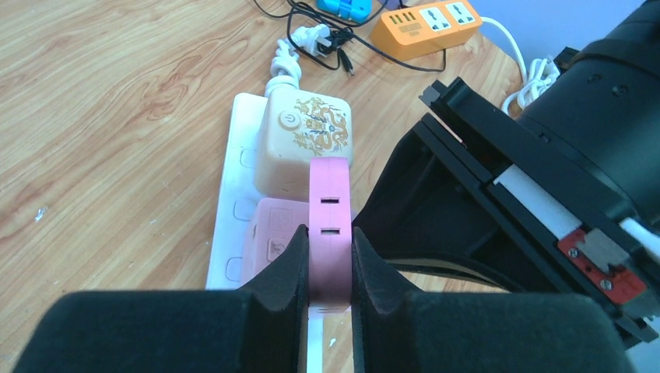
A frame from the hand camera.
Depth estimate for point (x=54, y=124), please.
243 millimeters

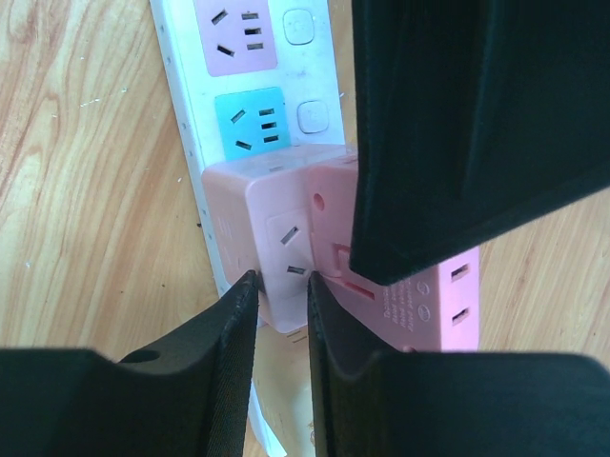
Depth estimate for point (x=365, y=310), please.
133 millimeters

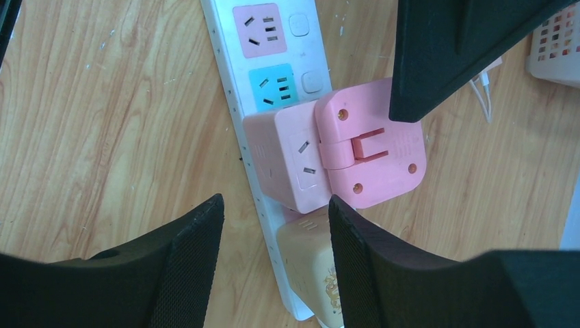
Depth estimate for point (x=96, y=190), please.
197 millimeters

